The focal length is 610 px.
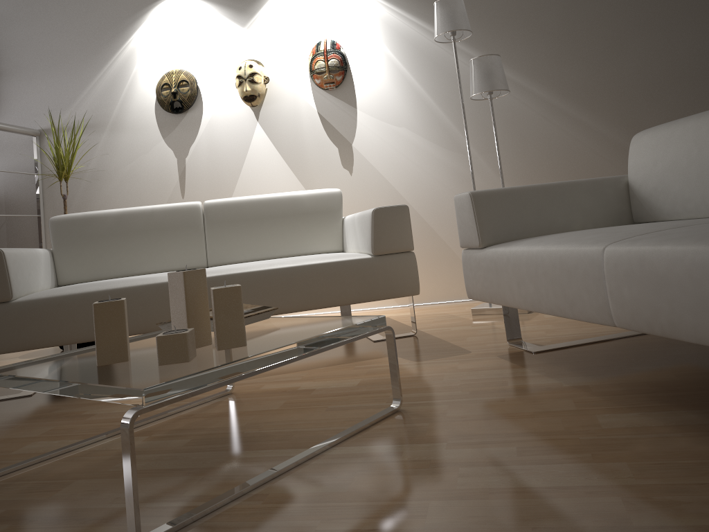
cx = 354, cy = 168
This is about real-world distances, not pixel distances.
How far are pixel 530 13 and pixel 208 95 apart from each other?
85.3 inches

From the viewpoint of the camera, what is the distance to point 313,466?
127 cm

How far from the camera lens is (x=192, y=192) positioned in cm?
412

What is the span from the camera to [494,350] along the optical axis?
220 centimetres

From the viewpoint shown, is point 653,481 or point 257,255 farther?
point 257,255

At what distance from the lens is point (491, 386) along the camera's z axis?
1722mm

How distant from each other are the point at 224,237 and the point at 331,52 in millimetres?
1488

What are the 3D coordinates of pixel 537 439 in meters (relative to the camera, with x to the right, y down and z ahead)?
(0.39, 0.57, 1.28)

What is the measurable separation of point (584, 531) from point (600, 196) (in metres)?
1.51

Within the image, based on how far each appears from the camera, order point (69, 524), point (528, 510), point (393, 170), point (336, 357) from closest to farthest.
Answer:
point (528, 510), point (69, 524), point (336, 357), point (393, 170)

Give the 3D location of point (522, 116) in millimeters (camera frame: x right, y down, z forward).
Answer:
(1017, -320, 3672)

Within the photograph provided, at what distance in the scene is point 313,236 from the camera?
10.3 feet

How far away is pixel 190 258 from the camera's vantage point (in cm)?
298

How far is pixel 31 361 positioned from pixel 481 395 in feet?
3.83

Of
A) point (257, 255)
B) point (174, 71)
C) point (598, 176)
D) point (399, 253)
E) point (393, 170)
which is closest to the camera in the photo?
point (399, 253)

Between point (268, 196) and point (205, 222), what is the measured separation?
0.35 meters

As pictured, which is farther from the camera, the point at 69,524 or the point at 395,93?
the point at 395,93

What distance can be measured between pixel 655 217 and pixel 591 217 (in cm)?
21

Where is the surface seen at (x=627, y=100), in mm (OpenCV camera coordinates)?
(1597, -398, 3545)

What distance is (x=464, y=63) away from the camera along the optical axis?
378 cm

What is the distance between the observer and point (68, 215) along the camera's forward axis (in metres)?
2.98

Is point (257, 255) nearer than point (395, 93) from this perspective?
Yes

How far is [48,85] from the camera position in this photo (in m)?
4.45
